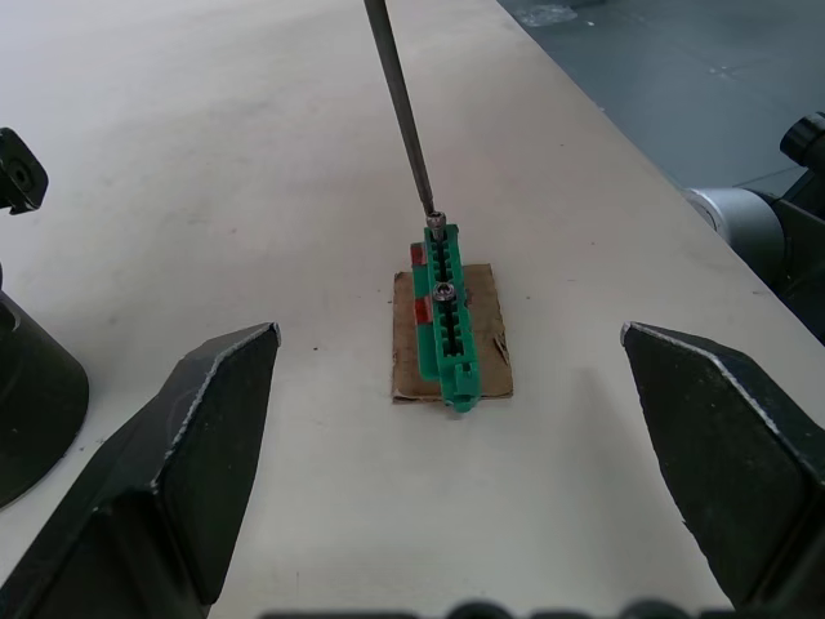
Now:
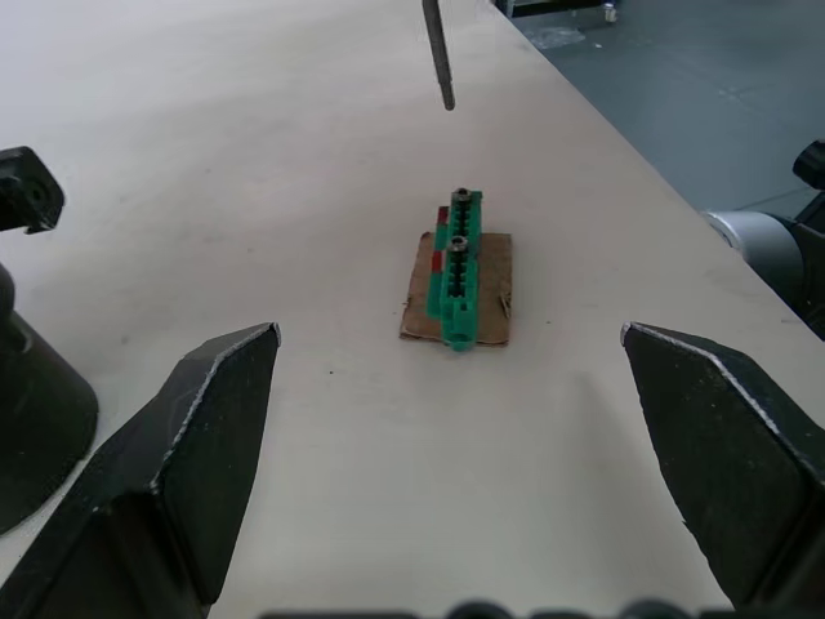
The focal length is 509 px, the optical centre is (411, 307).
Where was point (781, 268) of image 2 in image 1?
[762, 244]
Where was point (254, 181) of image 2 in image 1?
[239, 162]
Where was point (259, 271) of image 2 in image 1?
[245, 251]
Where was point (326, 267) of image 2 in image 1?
[311, 246]
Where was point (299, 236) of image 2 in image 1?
[284, 216]
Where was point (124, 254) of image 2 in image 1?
[111, 237]
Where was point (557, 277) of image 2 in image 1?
[536, 253]
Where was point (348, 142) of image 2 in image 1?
[332, 122]
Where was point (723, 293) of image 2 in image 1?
[697, 266]
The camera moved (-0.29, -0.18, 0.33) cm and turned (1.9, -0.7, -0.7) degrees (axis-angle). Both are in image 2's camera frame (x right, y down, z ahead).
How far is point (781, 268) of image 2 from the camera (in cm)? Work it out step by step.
Same point in image 1: (762, 244)
Lens distortion: too large to triangulate
Depth ≈ 28.2 cm
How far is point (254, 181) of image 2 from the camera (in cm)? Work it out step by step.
Same point in image 1: (239, 162)
Lens distortion: small
Corrected for the turn = (239, 162) rotated by (-1.9, 0.7, 0.7) degrees = (249, 179)
Shift in x = 249 - 254 = -5 px, too small to triangulate
Depth ≈ 18.9 cm
